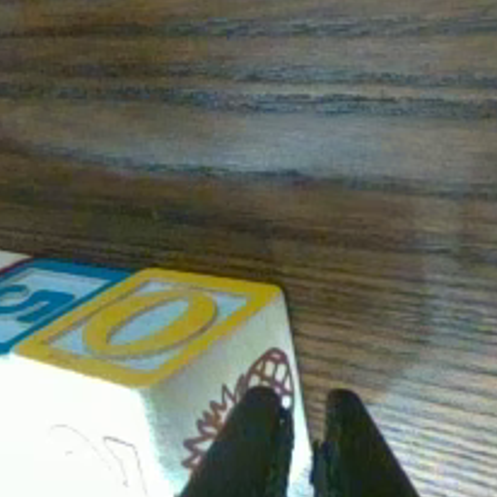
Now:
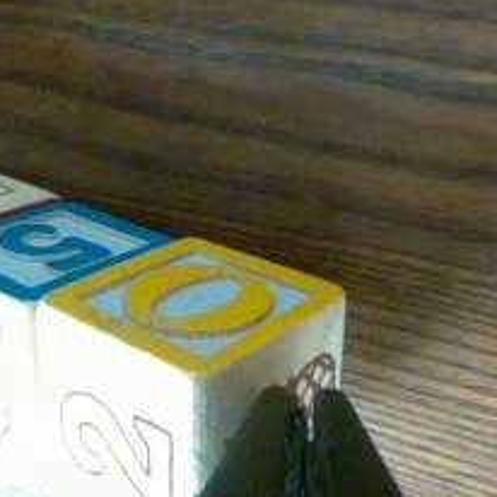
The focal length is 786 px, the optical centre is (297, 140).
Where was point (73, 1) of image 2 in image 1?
out of view
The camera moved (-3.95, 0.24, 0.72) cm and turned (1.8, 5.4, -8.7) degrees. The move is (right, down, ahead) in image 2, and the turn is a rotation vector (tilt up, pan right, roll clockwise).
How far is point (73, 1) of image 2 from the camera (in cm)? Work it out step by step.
In image 1: out of view, so can't triangulate
Estimated depth ≈ 13.9 cm
